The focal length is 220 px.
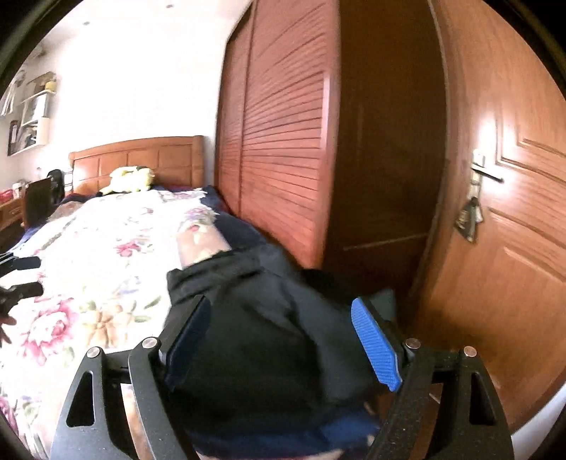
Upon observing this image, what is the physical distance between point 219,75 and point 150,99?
71.1 cm

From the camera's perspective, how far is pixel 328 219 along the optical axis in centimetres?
50.8

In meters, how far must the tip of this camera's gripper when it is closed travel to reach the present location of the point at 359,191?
0.47

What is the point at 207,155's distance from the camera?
1872 millimetres

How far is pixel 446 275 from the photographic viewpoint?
2.339ft

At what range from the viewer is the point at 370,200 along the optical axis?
54.7cm

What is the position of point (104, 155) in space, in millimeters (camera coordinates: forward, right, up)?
(1363, -1561, 759)

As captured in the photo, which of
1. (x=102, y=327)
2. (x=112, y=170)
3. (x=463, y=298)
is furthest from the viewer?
(x=112, y=170)

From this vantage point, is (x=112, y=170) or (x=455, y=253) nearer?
(x=455, y=253)

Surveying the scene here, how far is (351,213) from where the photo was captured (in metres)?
0.53

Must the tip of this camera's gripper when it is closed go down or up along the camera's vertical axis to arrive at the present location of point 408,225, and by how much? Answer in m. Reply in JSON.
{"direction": "up", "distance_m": 0.089}

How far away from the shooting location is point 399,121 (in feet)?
1.64

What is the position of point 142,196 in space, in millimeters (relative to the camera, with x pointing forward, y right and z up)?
(1438, -1072, 342)

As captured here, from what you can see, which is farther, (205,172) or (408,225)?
(205,172)

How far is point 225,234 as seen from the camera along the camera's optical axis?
81.5 centimetres

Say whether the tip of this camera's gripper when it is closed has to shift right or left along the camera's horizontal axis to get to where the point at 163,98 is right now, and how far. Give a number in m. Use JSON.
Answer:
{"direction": "left", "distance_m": 1.084}

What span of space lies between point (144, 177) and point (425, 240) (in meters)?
1.85

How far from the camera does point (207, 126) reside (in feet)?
5.86

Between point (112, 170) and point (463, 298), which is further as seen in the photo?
point (112, 170)

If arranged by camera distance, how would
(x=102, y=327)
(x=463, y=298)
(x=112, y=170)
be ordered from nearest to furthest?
(x=102, y=327) → (x=463, y=298) → (x=112, y=170)

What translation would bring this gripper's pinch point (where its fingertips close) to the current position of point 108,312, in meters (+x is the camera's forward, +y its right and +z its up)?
(0.274, -0.437, -0.147)

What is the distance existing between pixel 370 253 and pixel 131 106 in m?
2.21

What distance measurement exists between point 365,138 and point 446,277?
67.5 centimetres

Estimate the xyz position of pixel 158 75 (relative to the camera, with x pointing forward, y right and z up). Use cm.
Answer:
(137.2, -114.5, 154.8)

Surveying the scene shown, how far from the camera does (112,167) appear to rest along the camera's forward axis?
142.7 centimetres

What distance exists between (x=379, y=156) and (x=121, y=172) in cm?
189.8

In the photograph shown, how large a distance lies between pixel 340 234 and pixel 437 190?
53.9 centimetres
